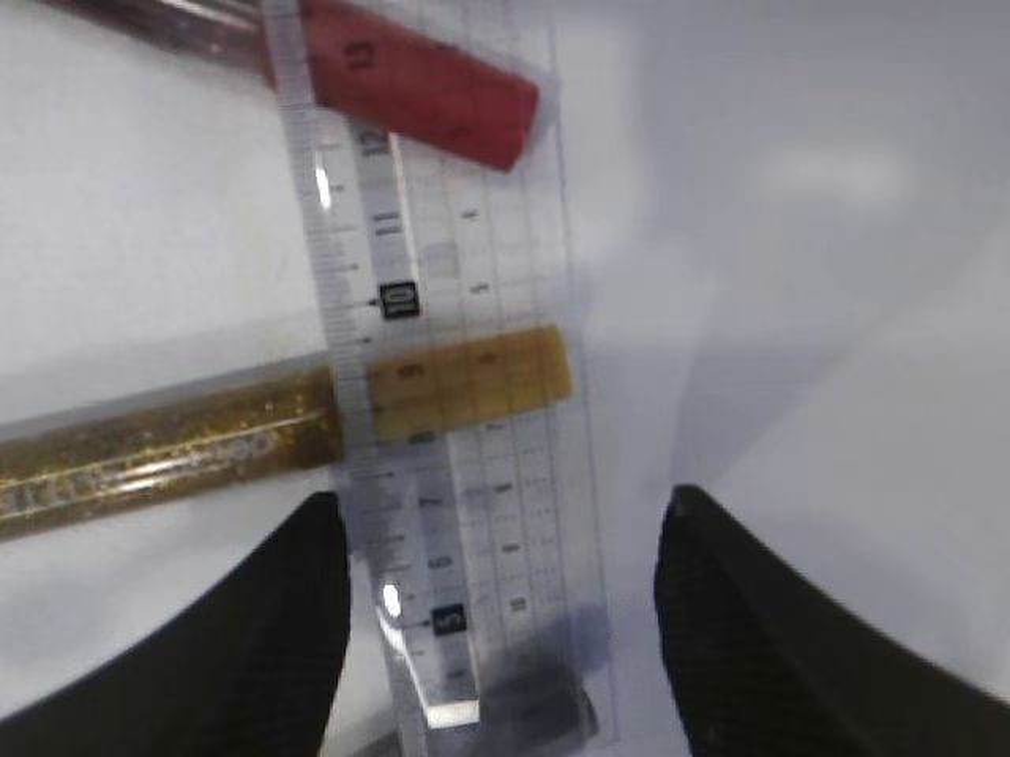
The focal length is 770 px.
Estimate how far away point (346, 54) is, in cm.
9.5
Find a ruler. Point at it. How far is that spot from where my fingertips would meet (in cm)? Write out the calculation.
Where the fingertips would meet: pixel (500, 511), depth ≈ 12.1 cm
Ruler: pixel (436, 251), depth ≈ 11.6 cm
Ahead = object depth − fingertip depth = 11.6 − 12.1 = -0.5 cm
Right of the fingertips ≈ -1.0 cm
Down from the fingertips ≈ -4.0 cm
Distance = √(ahead² + right² + down²) = √((-0.5)² + (-1.0)² + (-4.0)²) = 4.2 cm
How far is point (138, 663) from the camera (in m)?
0.073
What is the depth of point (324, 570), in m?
0.101
